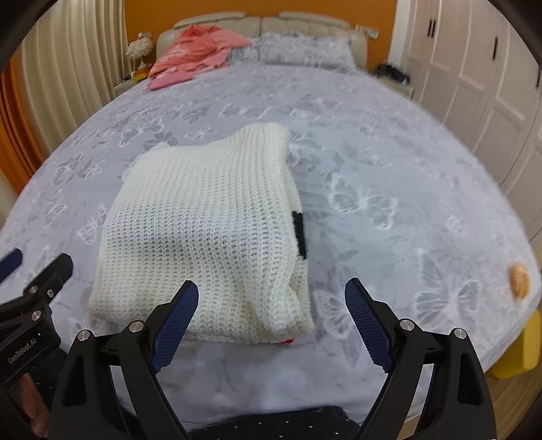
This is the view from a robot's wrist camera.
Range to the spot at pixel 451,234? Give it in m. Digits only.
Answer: 0.26
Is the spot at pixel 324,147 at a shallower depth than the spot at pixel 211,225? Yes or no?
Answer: No
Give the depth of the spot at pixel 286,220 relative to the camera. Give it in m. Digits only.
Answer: 0.16
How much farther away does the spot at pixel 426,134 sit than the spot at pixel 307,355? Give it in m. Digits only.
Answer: 0.35
